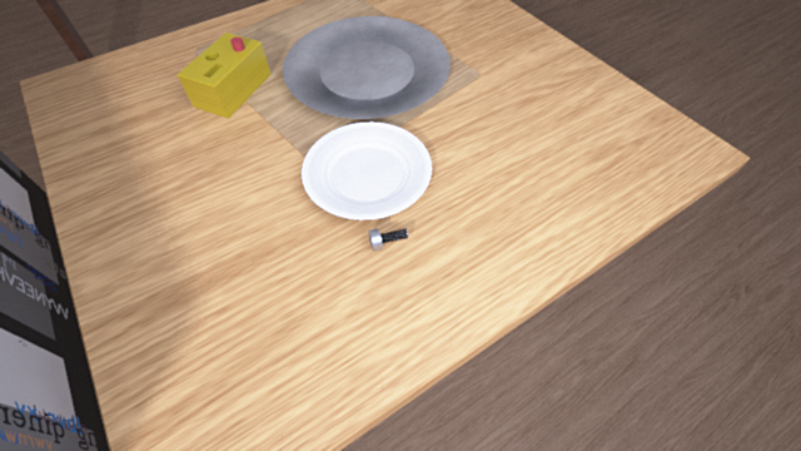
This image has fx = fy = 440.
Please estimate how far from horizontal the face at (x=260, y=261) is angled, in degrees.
0
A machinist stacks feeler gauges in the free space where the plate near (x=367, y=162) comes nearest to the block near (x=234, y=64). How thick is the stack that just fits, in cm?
13.7
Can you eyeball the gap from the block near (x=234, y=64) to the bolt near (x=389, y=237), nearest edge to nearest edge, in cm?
26.6
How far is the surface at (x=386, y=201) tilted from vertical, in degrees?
70
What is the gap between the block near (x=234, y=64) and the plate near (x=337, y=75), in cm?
2.1
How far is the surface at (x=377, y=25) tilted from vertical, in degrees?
80
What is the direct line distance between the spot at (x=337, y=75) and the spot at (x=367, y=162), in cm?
17.1
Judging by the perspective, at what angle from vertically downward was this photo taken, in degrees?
35
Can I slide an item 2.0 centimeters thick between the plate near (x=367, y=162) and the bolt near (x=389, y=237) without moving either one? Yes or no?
no
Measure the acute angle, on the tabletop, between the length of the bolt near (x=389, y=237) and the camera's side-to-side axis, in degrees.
14
